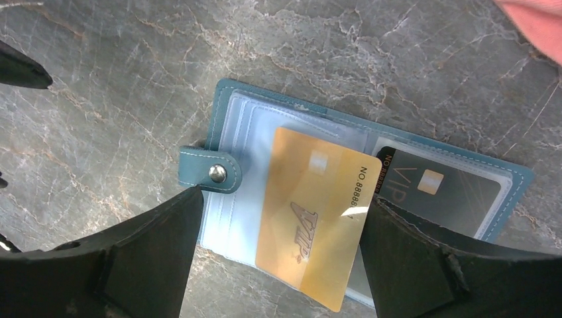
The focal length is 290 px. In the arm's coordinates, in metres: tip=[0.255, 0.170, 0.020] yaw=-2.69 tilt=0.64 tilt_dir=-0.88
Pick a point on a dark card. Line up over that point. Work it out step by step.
Dark card: at (445, 189)
Going straight down, the gripper lands at: (276, 192)
Offset right in the picture ≈ 0.084 m
Offset up in the picture ≈ 0.005 m
Picture right, in the arm's axes = (cos(yaw), sin(yaw)) = (cos(-2.69), sin(-2.69)) = (-0.900, -0.436)
Picture up, in the arm's axes = (-sin(yaw), cos(yaw)) = (0.436, -0.900)
Move = offset right × picture right + offset up × picture up = 0.084 × (-0.900, -0.436) + 0.005 × (0.436, -0.900) = (-0.073, -0.041) m
New position = tip + move = (0.255, 0.170) + (-0.073, -0.041) = (0.182, 0.129) m
Distance to move = √((-0.073)² + (-0.041)²) = 0.084 m
Already lined up (within 0.02 m)? 0.084 ≥ 0.02, so no
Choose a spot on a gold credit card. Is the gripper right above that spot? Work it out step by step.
Gold credit card: at (311, 212)
Going straight down, the gripper lands at: (276, 192)
Offset right in the picture ≈ 0.019 m
Offset up in the picture ≈ -0.005 m
Picture right, in the arm's axes = (cos(yaw), sin(yaw)) = (cos(-2.69), sin(-2.69)) = (-0.900, -0.436)
Picture up, in the arm's axes = (-sin(yaw), cos(yaw)) = (0.436, -0.900)
Move = offset right × picture right + offset up × picture up = 0.019 × (-0.900, -0.436) + (-0.005) × (0.436, -0.900) = (-0.019, -0.004) m
New position = tip + move = (0.255, 0.170) + (-0.019, -0.004) = (0.236, 0.166) m
Distance to move = √((-0.019)² + (-0.004)²) = 0.019 m
Lined up (within 0.02 m)? 0.019 < 0.02, so yes
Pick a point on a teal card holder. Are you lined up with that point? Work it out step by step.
Teal card holder: at (228, 99)
Going straight down, the gripper lands at: (276, 192)
Offset right in the picture ≈ -0.027 m
Offset up in the picture ≈ 0.047 m
Picture right, in the arm's axes = (cos(yaw), sin(yaw)) = (cos(-2.69), sin(-2.69)) = (-0.900, -0.436)
Picture up, in the arm's axes = (-sin(yaw), cos(yaw)) = (0.436, -0.900)
Move = offset right × picture right + offset up × picture up = -0.027 × (-0.900, -0.436) + 0.047 × (0.436, -0.900) = (0.045, -0.031) m
New position = tip + move = (0.255, 0.170) + (0.045, -0.031) = (0.300, 0.139) m
Distance to move = √(0.045² + (-0.031)²) = 0.055 m
Lined up (within 0.02 m)? 0.055 ≥ 0.02, so no
